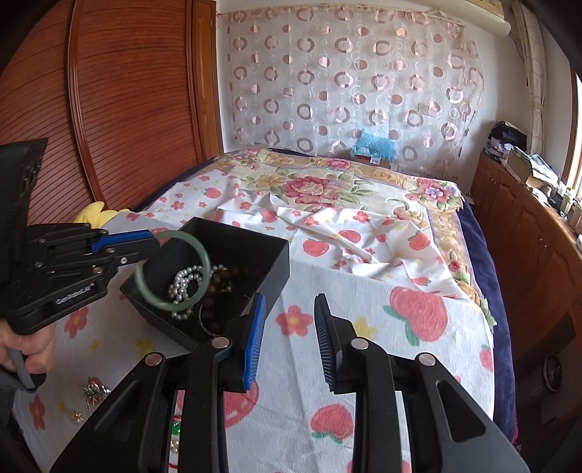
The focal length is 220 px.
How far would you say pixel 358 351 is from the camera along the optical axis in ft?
0.240

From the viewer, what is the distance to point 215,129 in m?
1.960

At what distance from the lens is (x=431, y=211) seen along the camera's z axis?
2.915ft

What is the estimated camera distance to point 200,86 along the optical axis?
1007mm

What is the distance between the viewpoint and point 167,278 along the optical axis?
0.229 metres

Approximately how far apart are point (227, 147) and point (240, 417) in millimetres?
2438

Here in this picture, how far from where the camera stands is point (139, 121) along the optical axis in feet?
2.441

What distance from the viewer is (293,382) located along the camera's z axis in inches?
6.52

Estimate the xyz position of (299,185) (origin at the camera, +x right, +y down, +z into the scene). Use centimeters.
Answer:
(4.8, -29.0, 105.0)

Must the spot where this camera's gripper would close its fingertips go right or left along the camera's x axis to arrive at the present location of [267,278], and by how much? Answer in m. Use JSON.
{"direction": "left", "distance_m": 0.020}

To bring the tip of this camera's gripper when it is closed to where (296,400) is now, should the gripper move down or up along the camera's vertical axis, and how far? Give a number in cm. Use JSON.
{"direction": "down", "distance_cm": 9.1}

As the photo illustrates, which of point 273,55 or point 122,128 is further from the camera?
point 273,55

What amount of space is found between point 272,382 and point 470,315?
0.783 ft

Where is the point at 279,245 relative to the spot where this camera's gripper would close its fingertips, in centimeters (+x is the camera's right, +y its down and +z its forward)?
(-1.1, -3.6, 8.9)

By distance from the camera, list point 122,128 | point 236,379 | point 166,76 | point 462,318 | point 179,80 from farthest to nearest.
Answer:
1. point 179,80
2. point 166,76
3. point 122,128
4. point 462,318
5. point 236,379

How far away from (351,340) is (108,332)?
10.70 inches

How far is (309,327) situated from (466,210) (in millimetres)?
1121

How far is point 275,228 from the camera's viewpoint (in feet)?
2.515

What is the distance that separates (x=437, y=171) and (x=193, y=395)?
6.928 feet

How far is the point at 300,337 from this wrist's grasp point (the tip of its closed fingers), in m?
0.087

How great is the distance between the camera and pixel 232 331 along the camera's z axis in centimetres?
8.8

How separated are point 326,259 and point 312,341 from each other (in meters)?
0.456

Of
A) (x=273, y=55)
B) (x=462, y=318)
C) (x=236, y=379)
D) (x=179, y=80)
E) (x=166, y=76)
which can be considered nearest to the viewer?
(x=236, y=379)

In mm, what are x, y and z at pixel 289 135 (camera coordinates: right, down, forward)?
(-2, -1015, 1901)

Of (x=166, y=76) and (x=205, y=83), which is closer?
(x=166, y=76)

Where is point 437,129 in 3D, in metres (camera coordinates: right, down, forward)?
(1.204, -0.946, 1.360)
